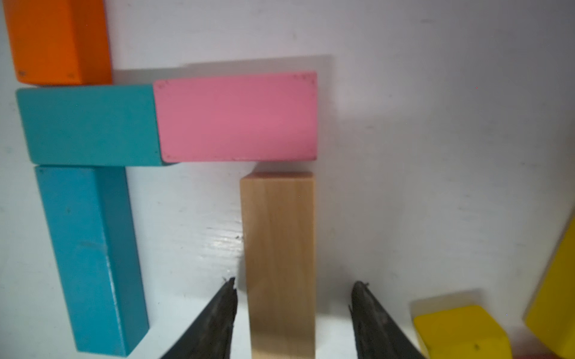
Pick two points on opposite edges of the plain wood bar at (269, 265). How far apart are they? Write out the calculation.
Physical size ~ 2.9 cm
Edge pixels: (244, 265), (315, 265)
Size in pixels = 315 - 244 = 71 px
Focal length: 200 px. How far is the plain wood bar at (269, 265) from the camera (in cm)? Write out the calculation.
Distance = focal length * physical size / size in pixels = 200 * 2.9 / 71 = 8.2 cm
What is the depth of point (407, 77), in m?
0.08
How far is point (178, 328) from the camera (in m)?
0.11
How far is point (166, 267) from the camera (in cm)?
10.5
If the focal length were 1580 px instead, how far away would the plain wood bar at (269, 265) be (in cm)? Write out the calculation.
Distance = focal length * physical size / size in pixels = 1580 * 2.9 / 71 = 64.5 cm
